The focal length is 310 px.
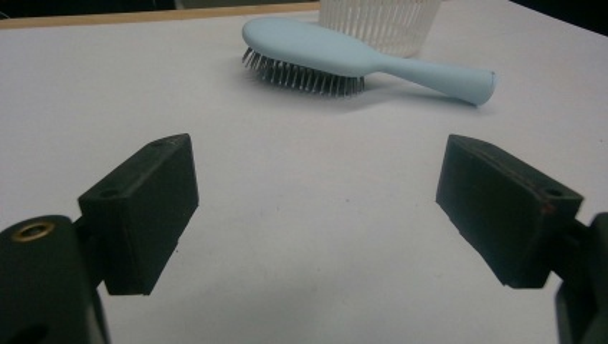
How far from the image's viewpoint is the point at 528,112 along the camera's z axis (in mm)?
295

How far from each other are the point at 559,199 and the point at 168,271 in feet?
0.482

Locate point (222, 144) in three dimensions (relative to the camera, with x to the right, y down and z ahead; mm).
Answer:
(-56, -20, 215)

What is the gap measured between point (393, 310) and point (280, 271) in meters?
0.055

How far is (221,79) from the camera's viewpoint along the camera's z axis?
11.04 inches

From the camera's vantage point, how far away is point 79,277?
0.171ft

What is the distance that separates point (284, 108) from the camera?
0.839 feet

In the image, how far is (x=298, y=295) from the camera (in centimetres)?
14.2

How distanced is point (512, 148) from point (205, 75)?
26.9cm

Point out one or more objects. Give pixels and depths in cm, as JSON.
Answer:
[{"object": "basket", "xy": [380, 22], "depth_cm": 30.6}, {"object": "hairbrush", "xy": [344, 59], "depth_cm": 25.5}]

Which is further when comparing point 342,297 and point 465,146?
point 342,297

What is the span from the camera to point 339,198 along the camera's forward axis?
18.9 centimetres

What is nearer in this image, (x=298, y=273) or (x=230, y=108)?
(x=298, y=273)

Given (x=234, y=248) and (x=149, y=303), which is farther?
(x=234, y=248)

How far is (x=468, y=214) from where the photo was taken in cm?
8.9

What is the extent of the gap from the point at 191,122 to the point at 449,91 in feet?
0.724

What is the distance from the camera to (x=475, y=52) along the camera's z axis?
39.6 centimetres

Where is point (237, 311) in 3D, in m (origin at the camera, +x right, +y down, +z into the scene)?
(-0.029, 0.060, 0.134)
